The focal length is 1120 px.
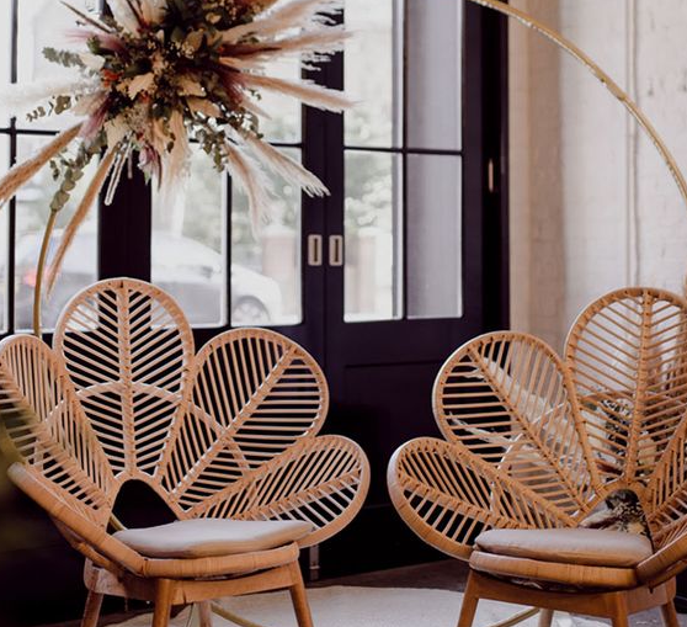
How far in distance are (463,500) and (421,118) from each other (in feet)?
6.05

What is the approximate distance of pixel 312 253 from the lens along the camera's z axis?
3666 millimetres

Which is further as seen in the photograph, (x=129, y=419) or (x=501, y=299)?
(x=501, y=299)

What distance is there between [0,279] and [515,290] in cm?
188

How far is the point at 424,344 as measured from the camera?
12.9 ft

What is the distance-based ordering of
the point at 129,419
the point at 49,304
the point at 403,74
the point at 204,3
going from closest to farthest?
the point at 204,3 → the point at 129,419 → the point at 49,304 → the point at 403,74

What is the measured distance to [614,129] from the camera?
383 centimetres

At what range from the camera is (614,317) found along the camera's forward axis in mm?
3814

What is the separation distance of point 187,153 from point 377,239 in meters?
1.71

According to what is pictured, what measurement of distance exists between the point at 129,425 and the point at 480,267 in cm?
178

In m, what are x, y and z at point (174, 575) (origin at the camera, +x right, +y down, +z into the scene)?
(-0.32, 0.49, 2.13)

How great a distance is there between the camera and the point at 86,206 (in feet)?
7.60

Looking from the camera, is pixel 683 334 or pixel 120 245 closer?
pixel 683 334

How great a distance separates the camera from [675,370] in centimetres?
269

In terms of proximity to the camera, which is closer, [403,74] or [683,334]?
[683,334]

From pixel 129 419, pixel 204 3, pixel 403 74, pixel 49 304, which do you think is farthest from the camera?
pixel 403 74

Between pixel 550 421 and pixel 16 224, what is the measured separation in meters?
1.59

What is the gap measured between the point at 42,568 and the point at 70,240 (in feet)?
3.80

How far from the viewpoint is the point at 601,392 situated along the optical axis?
2696 mm

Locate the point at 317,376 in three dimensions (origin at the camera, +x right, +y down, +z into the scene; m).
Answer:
(-0.06, 0.15, 2.70)

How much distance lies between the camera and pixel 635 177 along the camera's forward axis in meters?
3.75

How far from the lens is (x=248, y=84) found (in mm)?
2177

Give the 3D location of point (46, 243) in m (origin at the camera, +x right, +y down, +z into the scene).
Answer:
(-0.69, -0.16, 2.62)
